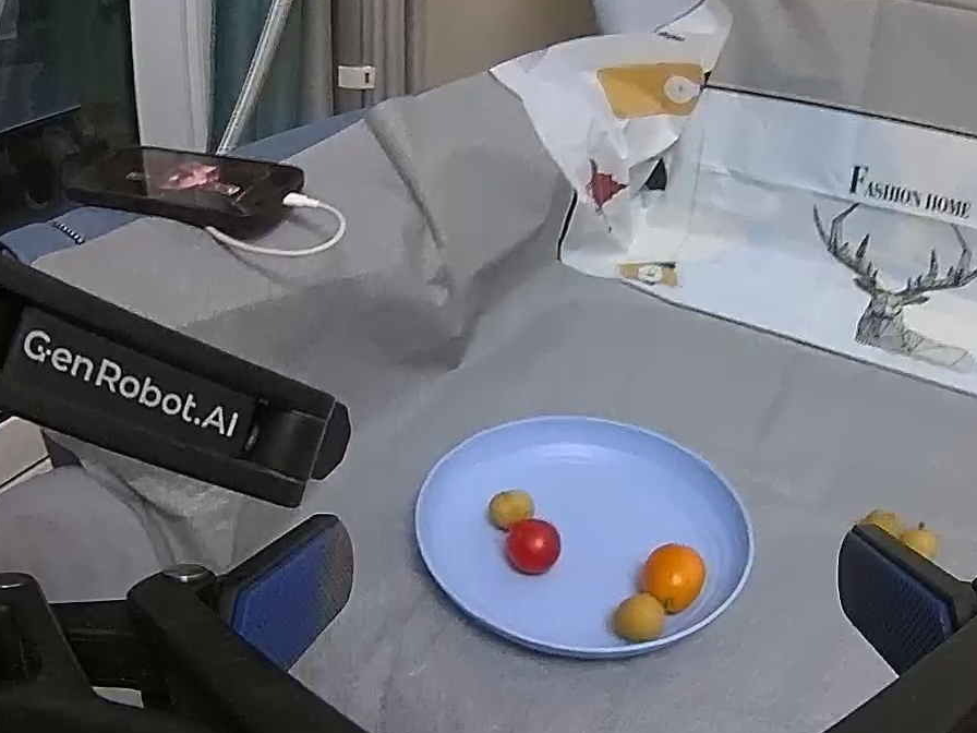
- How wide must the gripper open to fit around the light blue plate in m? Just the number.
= 0.195
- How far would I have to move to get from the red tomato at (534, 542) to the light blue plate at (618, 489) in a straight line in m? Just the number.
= 0.090
